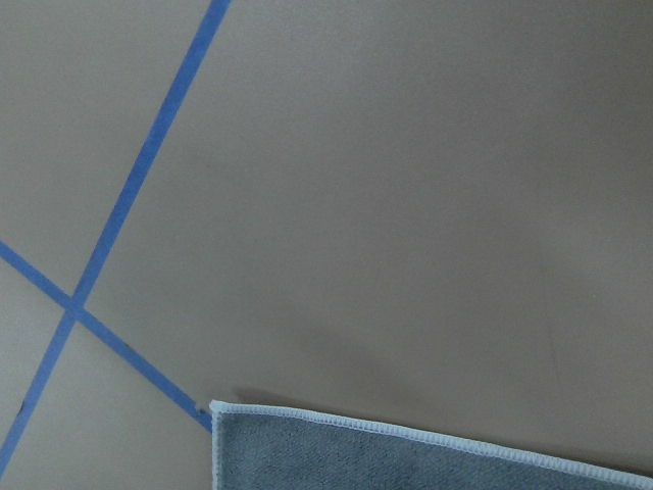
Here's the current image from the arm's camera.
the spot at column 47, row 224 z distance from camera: 30 centimeters.
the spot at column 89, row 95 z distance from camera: 28 centimeters.
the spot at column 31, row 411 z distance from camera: 33 centimeters.
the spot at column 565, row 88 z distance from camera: 21 centimeters.
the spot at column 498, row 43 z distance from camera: 21 centimeters.
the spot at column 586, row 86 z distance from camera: 20 centimeters.
